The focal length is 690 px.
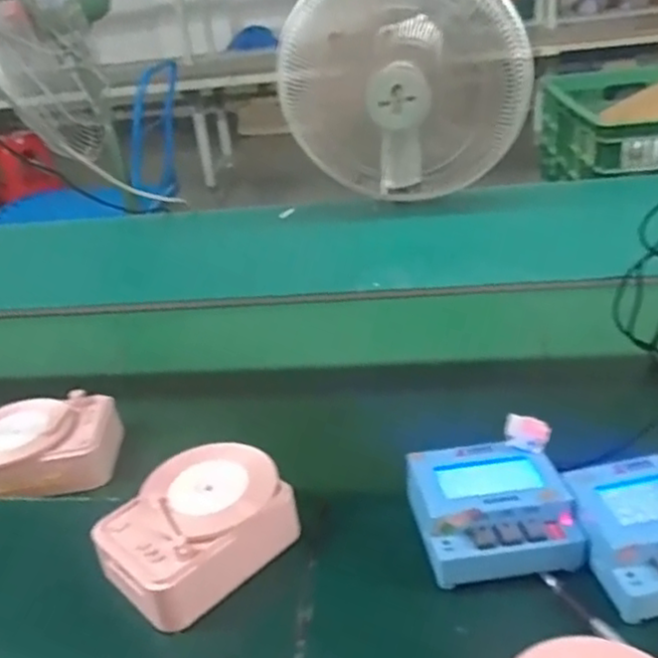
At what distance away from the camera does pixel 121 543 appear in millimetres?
498

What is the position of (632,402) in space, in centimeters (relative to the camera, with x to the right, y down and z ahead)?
(31.6, 7.6, 72.0)

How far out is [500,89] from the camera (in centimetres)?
108.7

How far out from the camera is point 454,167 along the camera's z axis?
47.43 inches

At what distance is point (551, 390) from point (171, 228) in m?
0.856

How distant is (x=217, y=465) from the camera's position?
0.541m

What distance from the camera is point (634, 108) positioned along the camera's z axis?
189.2 centimetres

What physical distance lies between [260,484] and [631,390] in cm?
42.0

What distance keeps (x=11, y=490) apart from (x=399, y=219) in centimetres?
76.6

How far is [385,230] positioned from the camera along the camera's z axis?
115.7 centimetres

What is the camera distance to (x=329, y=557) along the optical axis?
0.511 meters

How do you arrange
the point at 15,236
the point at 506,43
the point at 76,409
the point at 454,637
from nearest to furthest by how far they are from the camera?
1. the point at 454,637
2. the point at 76,409
3. the point at 506,43
4. the point at 15,236

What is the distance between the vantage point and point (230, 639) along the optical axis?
0.463 metres

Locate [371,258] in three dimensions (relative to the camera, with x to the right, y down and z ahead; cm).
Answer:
(6.7, -11.1, 108.9)

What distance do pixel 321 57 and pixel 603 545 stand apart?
882 mm

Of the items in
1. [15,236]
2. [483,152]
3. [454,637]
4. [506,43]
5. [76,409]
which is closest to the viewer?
[454,637]

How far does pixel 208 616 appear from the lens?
0.478 metres

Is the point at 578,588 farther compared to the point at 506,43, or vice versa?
the point at 506,43

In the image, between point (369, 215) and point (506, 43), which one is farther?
point (369, 215)

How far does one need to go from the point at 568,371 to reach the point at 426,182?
0.649m

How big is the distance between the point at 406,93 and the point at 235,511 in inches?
31.23

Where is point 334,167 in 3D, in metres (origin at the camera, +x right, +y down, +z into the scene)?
(0.010, -0.281, 1.202)

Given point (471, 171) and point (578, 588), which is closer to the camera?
point (578, 588)
